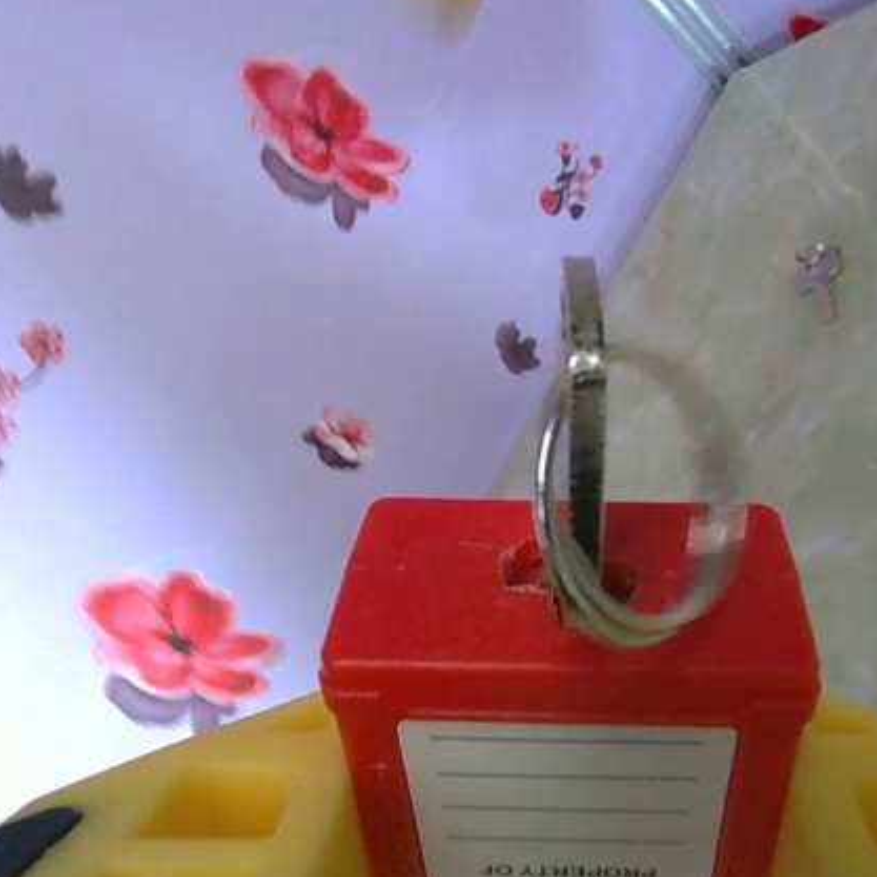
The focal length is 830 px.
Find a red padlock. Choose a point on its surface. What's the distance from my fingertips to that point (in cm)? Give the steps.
Where the fingertips would meet: pixel (569, 676), depth ≈ 9.5 cm
Red padlock: pixel (547, 774), depth ≈ 7.1 cm
Forward = object depth − fingertip depth = 7.1 − 9.5 = -2.4 cm
Right of the fingertips ≈ -0.2 cm
Down from the fingertips ≈ 0.1 cm
Straight-line distance = √(forward² + right² + down²) = √((-2.4)² + (-0.2)² + 0.1²) = 2.4 cm
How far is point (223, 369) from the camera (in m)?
0.514
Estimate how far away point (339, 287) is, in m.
0.550
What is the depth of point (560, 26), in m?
0.638
